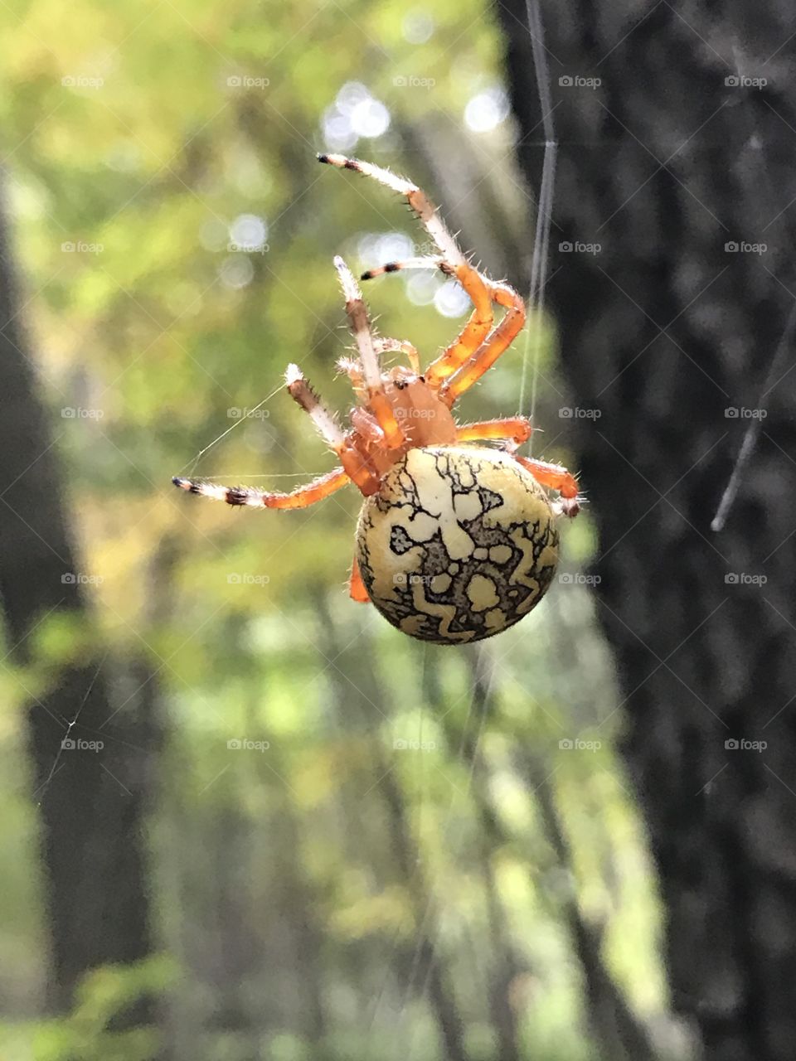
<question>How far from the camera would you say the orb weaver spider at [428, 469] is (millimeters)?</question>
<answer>About 59mm</answer>
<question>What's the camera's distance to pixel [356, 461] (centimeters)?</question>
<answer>About 6.2cm</answer>
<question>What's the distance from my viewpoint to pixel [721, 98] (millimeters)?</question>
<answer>About 89mm</answer>
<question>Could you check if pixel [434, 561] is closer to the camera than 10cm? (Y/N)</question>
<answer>Y</answer>
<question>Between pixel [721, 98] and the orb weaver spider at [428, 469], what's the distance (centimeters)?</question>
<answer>About 5.8cm</answer>
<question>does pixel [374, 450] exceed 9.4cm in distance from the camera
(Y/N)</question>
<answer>N</answer>
